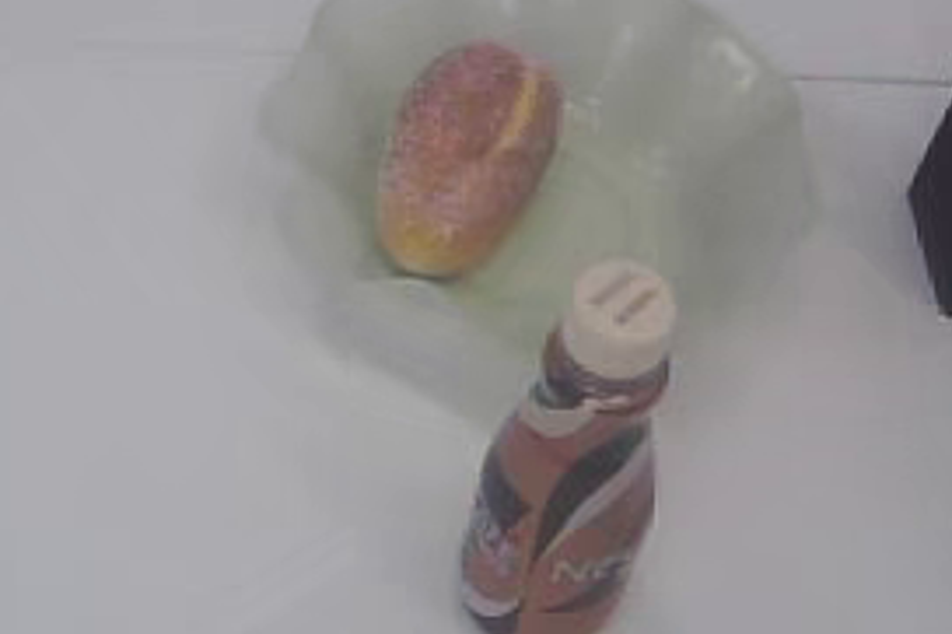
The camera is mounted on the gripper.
Question: To put the green plate near (694, 124) at the image centre by turning the camera, should the camera turn right or left?
Answer: Right.

Question: If the green plate near (694, 124) were pushed to the left in the image, would it end up nearer the photo's centre?
Answer: Yes.

